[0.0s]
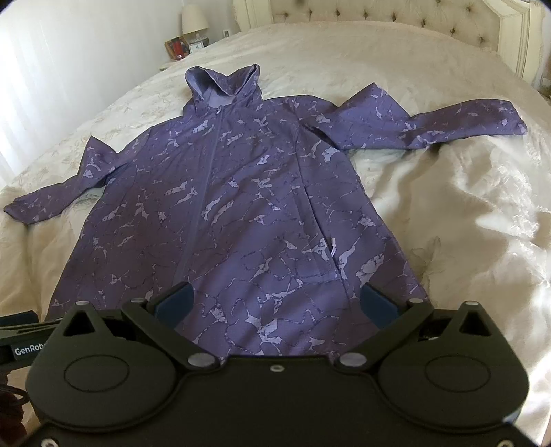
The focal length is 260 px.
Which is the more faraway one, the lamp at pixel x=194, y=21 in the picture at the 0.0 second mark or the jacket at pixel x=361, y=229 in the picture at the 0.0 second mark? For the lamp at pixel x=194, y=21 in the picture at the 0.0 second mark versus the jacket at pixel x=361, y=229 in the picture at the 0.0 second mark, the deeper object is the lamp.
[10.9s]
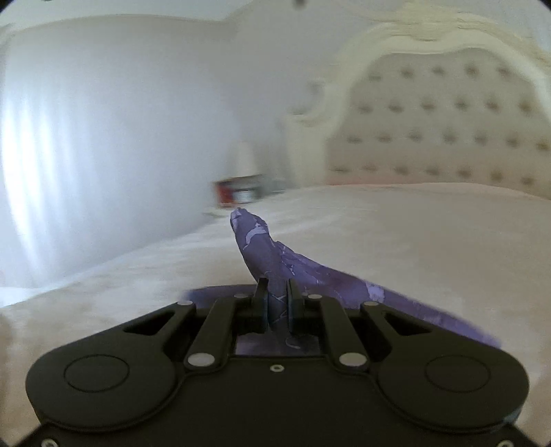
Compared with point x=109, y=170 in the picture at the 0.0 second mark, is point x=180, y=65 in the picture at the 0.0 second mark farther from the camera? Yes.
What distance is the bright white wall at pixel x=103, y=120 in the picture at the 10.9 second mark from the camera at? The bright white wall at pixel x=103, y=120 in the picture at the 10.9 second mark appears at a camera distance of 1108 millimeters.
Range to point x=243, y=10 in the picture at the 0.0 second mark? Measured from the camera, point x=243, y=10 in the picture at the 0.0 second mark is 1184 millimeters away.
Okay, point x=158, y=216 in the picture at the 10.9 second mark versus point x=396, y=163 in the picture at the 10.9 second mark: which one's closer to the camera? In the depth comparison of point x=158, y=216 in the picture at the 10.9 second mark and point x=396, y=163 in the picture at the 10.9 second mark, the closer one is point x=396, y=163 in the picture at the 10.9 second mark.
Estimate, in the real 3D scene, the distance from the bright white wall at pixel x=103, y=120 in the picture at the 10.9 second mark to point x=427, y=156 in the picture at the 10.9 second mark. As the crow flies, the bright white wall at pixel x=103, y=120 in the picture at the 10.9 second mark to point x=427, y=156 in the picture at the 10.9 second mark is 1685 millimeters.
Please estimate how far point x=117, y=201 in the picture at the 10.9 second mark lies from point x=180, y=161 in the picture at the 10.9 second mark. The segment joining point x=117, y=201 in the picture at the 10.9 second mark and point x=180, y=161 in the picture at the 10.9 second mark has a length of 475 millimeters.
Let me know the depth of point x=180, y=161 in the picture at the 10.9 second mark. Point x=180, y=161 in the picture at the 10.9 second mark sits 1510 millimeters from the camera.
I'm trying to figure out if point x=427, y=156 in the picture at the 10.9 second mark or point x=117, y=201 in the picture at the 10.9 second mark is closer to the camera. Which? Out of point x=427, y=156 in the picture at the 10.9 second mark and point x=117, y=201 in the picture at the 10.9 second mark, closest to the camera is point x=427, y=156 in the picture at the 10.9 second mark.
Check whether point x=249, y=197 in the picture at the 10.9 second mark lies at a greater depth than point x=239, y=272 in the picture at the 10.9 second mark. Yes.
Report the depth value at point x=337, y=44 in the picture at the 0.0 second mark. The camera's distance to point x=337, y=44 in the picture at the 0.0 second mark comes out to 797 millimeters.
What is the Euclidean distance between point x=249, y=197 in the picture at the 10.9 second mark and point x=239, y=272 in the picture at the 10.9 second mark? The real-world distance between point x=249, y=197 in the picture at the 10.9 second mark and point x=239, y=272 in the picture at the 10.9 second mark is approximately 1042 millimeters.
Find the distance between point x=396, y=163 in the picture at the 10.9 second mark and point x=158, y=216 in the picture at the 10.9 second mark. The straight-line distance between point x=396, y=163 in the picture at the 10.9 second mark and point x=158, y=216 in the picture at the 10.9 second mark is 1375 millimeters.
